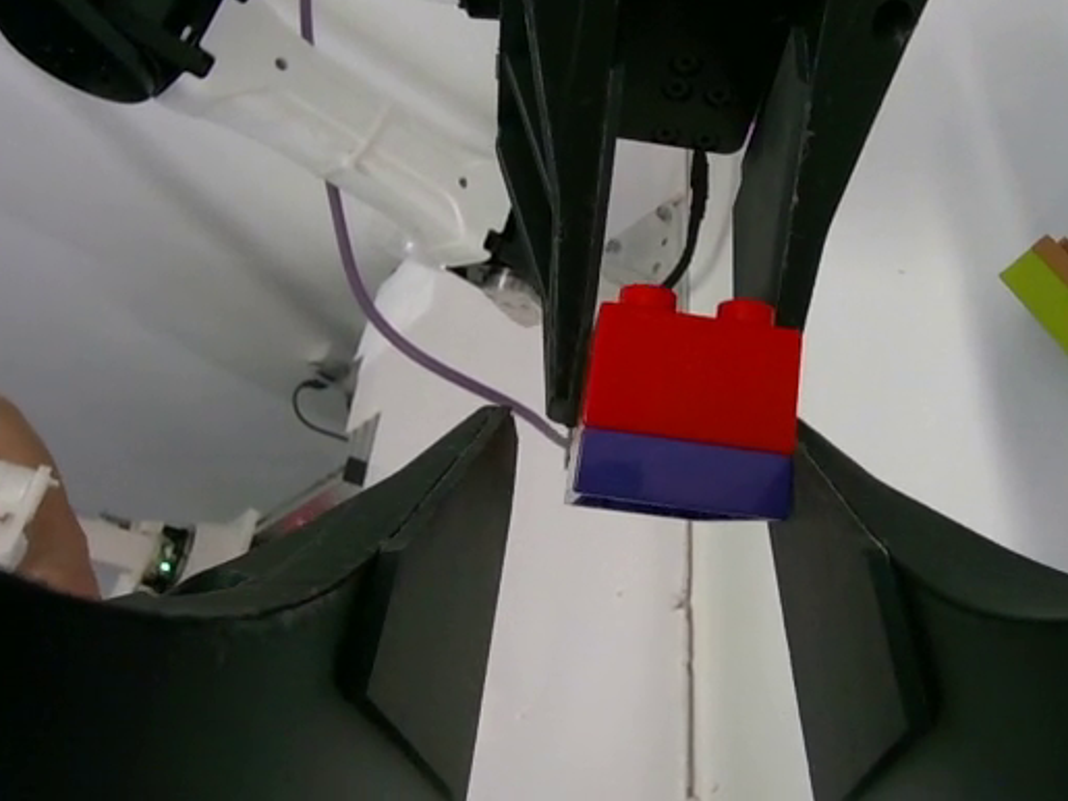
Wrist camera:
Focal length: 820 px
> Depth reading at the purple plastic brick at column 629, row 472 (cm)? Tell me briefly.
The depth of the purple plastic brick at column 629, row 472 is 11.7 centimetres.
